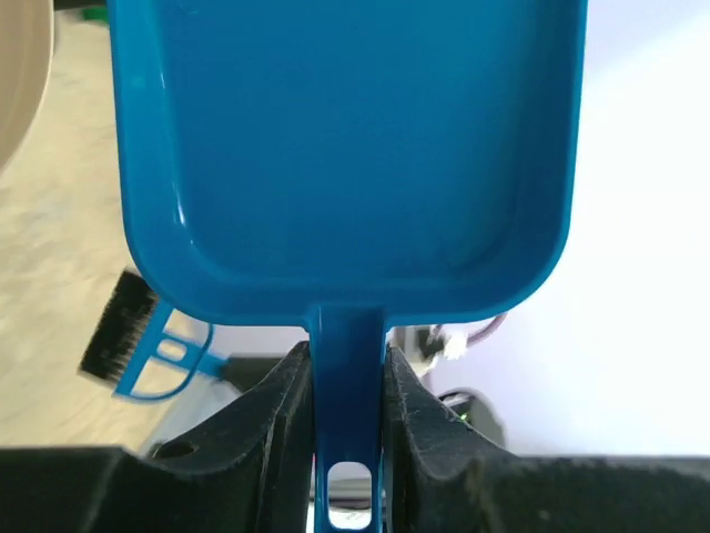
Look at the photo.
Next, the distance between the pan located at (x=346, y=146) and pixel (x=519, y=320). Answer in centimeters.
71.1 centimeters
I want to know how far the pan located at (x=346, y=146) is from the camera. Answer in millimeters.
136 millimeters
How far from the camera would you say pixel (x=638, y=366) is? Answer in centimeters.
78.6 centimeters
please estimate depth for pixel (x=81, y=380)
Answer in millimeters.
534 millimeters
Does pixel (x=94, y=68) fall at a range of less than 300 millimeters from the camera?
no
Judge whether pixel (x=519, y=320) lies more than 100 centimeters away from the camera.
no
